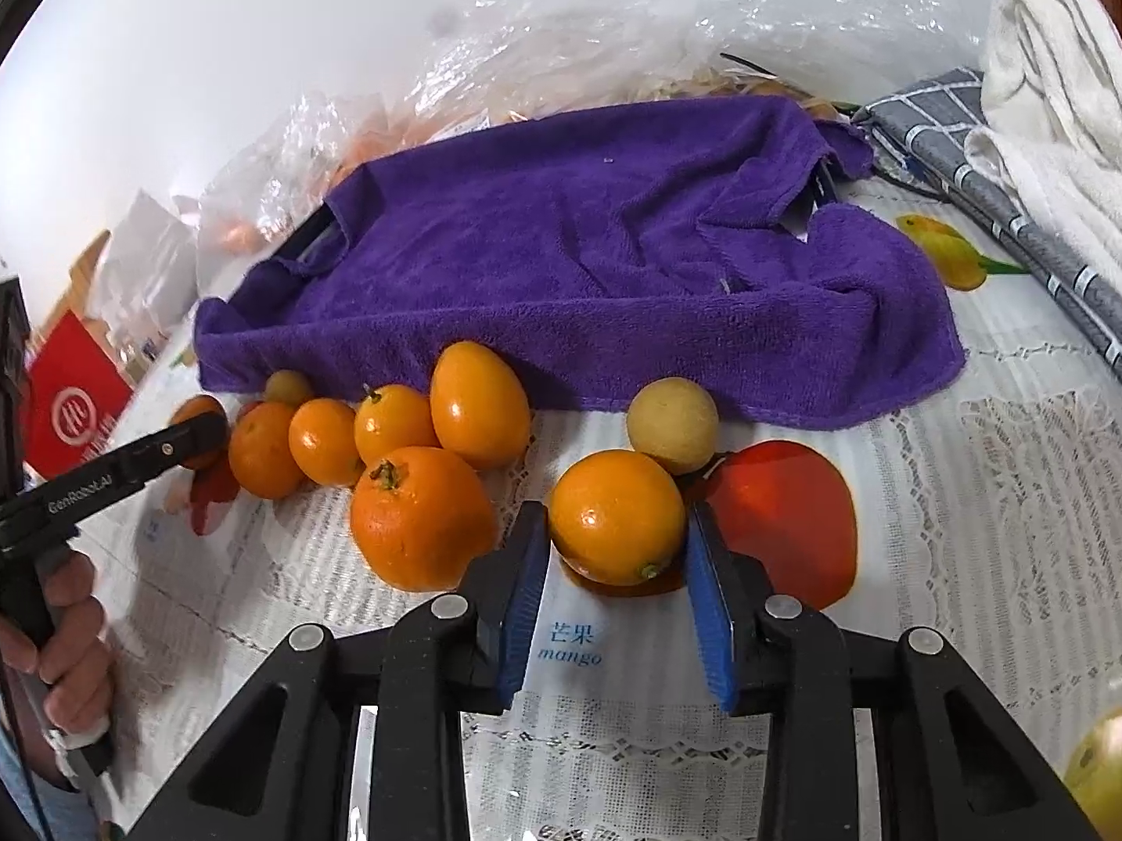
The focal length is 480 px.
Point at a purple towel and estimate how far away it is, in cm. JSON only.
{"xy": [616, 250], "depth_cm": 20.5}
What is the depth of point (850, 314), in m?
0.120
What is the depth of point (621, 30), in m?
0.278
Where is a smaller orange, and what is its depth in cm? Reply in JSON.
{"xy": [321, 427], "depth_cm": 14.7}
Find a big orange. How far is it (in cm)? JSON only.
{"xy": [616, 512], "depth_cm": 10.5}
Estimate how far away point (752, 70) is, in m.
0.256
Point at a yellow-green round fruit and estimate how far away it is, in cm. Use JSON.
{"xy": [674, 420], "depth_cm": 12.7}
